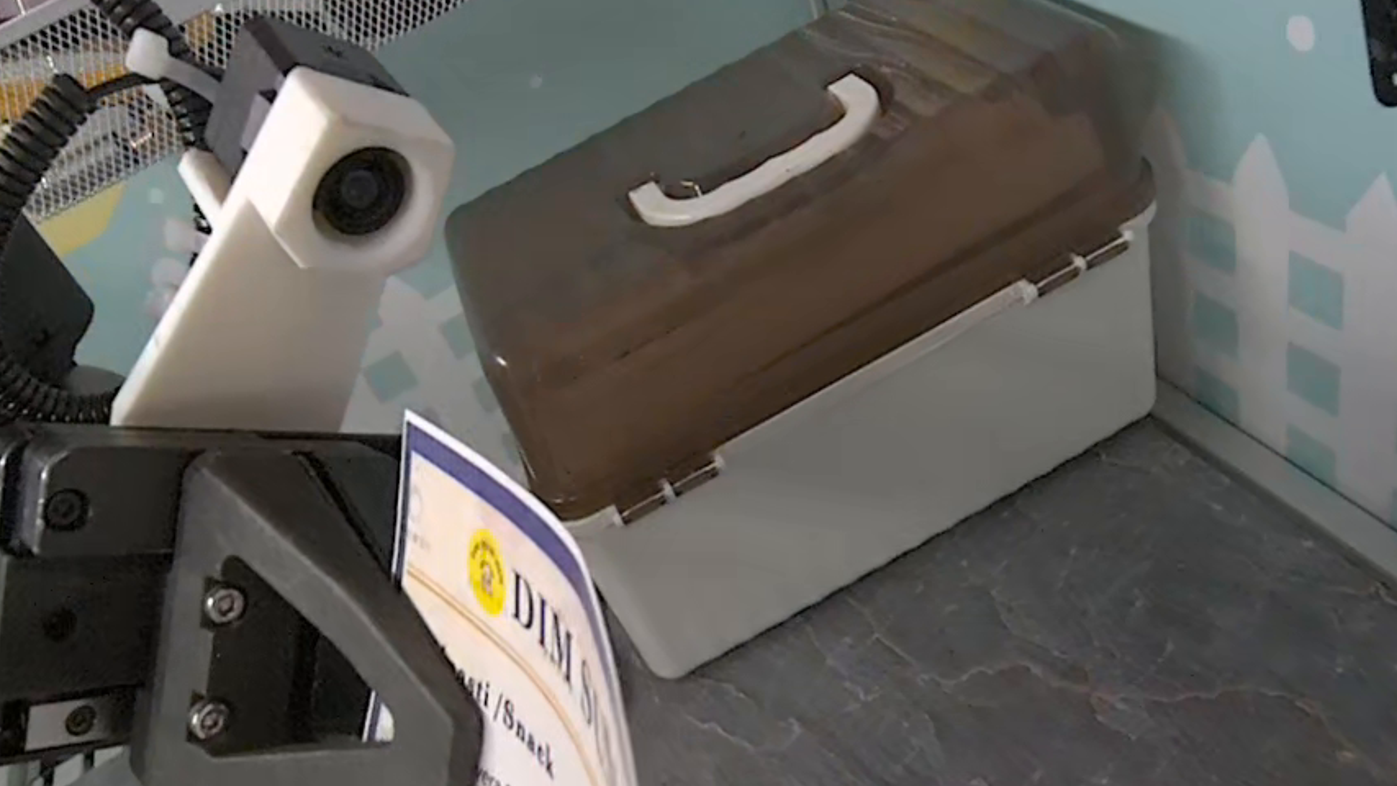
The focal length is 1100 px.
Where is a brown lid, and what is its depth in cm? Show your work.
Pixel: (909, 158)
Edge pixels: (491, 384), (1119, 54)
Size in the image = sqrt((1119 - 491)**2 + (384 - 54)**2) = 709 px
True size ~ 31.1 cm
Depth = focal length * true size / size in the image = 1100 * 31.1 / 709 = 48.3 cm
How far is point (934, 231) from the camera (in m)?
0.51
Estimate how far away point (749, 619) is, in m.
0.58
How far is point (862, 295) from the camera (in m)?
0.51
